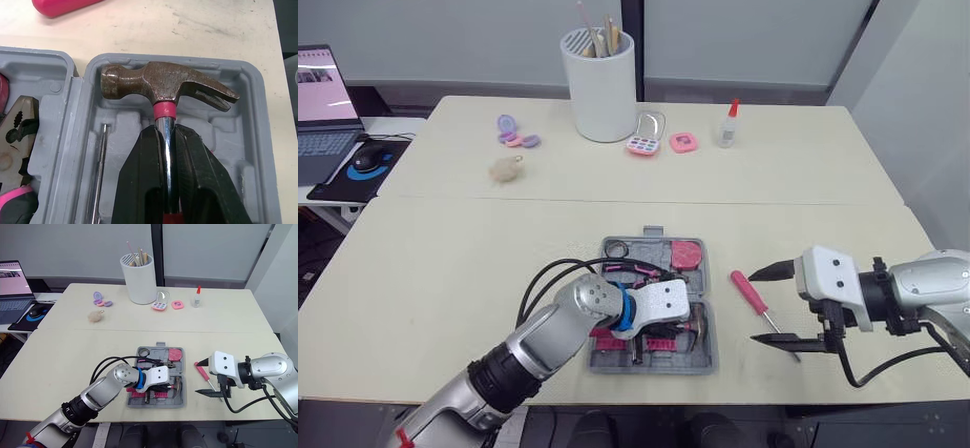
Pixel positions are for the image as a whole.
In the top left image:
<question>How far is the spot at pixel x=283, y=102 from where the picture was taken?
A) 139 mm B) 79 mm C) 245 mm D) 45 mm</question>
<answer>A) 139 mm</answer>
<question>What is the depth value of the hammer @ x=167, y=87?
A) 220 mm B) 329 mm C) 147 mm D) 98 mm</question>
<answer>D) 98 mm</answer>
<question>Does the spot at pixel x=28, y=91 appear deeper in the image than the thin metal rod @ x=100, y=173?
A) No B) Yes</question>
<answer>B) Yes</answer>
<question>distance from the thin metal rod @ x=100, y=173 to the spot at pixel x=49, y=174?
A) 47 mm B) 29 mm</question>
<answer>B) 29 mm</answer>
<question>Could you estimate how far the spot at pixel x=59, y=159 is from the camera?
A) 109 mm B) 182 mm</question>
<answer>A) 109 mm</answer>
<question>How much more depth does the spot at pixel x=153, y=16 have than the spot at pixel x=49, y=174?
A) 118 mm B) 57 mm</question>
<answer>B) 57 mm</answer>
